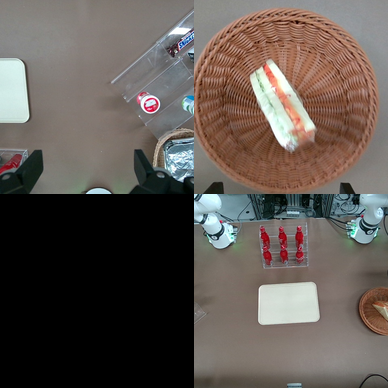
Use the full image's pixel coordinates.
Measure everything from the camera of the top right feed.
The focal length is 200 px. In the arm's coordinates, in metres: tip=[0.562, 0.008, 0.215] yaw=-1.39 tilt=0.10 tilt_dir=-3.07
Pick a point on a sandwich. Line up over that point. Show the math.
Sandwich: pixel (283, 104)
Spot straight below the gripper: (288, 148)
Gap right in the picture ~ -0.006 m
Gap up in the picture ~ 0.048 m
Picture right, in the arm's axes = (cos(yaw), sin(yaw)) = (cos(-1.39), sin(-1.39)) = (0.180, -0.984)
Picture up, in the arm's axes = (-sin(yaw), cos(yaw)) = (0.984, 0.180)
Move = gap right * picture right + gap up * picture up = -0.006 * (0.180, -0.984) + 0.048 * (0.984, 0.180) = (0.046, 0.015) m
Target = tip + move = (0.562, 0.008) + (0.046, 0.015) = (0.608, 0.023) m
Distance to move = sqrt(0.046**2 + 0.015**2) = 0.048 m
Lined up before the move (within 0.02 m)? 0.048 >= 0.02, so no
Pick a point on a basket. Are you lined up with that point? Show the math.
Basket: pixel (225, 150)
Spot straight below the gripper: (288, 148)
Gap right in the picture ~ -0.114 m
Gap up in the picture ~ -0.041 m
Picture right, in the arm's axes = (cos(yaw), sin(yaw)) = (cos(-1.39), sin(-1.39)) = (0.180, -0.984)
Picture up, in the arm's axes = (-sin(yaw), cos(yaw)) = (0.984, 0.180)
Move = gap right * picture right + gap up * picture up = -0.114 * (0.180, -0.984) + (-0.041) * (0.984, 0.180) = (-0.061, 0.105) m
Target = tip + move = (0.562, 0.008) + (-0.061, 0.105) = (0.501, 0.113) m
Distance to move = sqrt((-0.061)**2 + 0.105**2) = 0.121 m
Lined up (within 0.02 m)? 0.121 >= 0.02, so no
